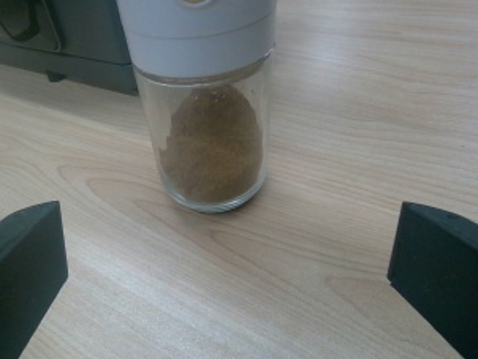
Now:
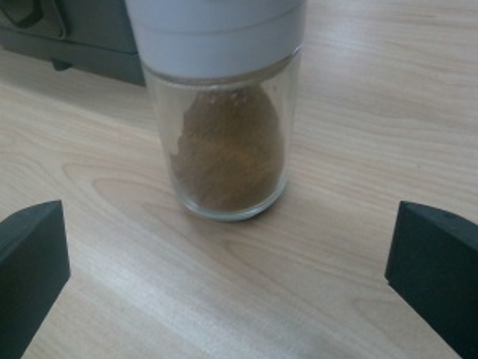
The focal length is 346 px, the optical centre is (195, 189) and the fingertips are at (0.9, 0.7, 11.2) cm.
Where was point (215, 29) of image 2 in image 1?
[196, 35]
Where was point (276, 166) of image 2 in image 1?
[255, 160]
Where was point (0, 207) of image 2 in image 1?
out of view
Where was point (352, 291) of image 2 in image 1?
[325, 271]
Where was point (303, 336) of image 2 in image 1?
[280, 310]
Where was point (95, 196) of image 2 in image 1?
[89, 194]
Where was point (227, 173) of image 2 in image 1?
[211, 167]
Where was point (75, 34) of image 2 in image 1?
[69, 47]
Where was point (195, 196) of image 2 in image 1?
[182, 189]
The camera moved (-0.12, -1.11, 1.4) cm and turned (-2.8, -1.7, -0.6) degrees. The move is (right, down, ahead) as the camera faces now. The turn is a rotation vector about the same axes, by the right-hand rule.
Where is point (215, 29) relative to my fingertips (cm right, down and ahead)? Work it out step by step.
Same point in image 1: (196, 35)
Lens distortion: small
With the camera's turn undone = (196, 35) rotated by (2.8, 1.7, 0.6) degrees = (208, 14)
Parallax in y = 14 - 29 = -15 px
Pixels from centre = 14 - 189 = -175 px
Depth = (focal length * move down - pixels from centre * move ahead) / parallax = (346 * (-1.11) - (-175) * 1.4) / (-15) = (-384.06 - (-245)) / (-15) = -139.06 / (-15) = 9.3 cm
Right of the camera = (x - centre x) * depth / focal length = (215 - 195) * 9.3 / 346 = 0.5 cm
Down from the camera = (y - centre y) * depth / focal length = (29 - 189) * 9.3 / 346 = -4.3 cm
From the fingertips = (right, down, depth) - fingertips = (0.5, -4.3, 9.3) - (0.9, 0.7, 11.2) = (-0.4, -5.0, -1.9) cm
Between the fingers? no
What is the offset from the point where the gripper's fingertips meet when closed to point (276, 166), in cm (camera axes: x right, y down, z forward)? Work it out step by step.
Same point in image 1: (255, 160)
Lens distortion: small
With the camera's turn undone = (255, 160) rotated by (2.8, 1.7, 0.6) degrees = (266, 143)
Parallax in y = 143 - 166 = -23 px
Pixels from centre = 143 - 189 = -46 px
Depth = (focal length * move down - pixels from centre * move ahead) / parallax = (346 * (-1.11) - (-46) * 1.4) / (-23) = (-384.06 - (-64.4)) / (-23) = -319.66 / (-23) = 13.9 cm
Right of the camera = (x - centre x) * depth / focal length = (276 - 195) * 13.9 / 346 = 3.3 cm
Down from the camera = (y - centre y) * depth / focal length = (166 - 189) * 13.9 / 346 = -0.9 cm
From the fingertips = (right, down, depth) - fingertips = (3.3, -0.9, 13.9) - (0.9, 0.7, 11.2) = (2.4, -1.6, 2.7) cm
Between the fingers? no
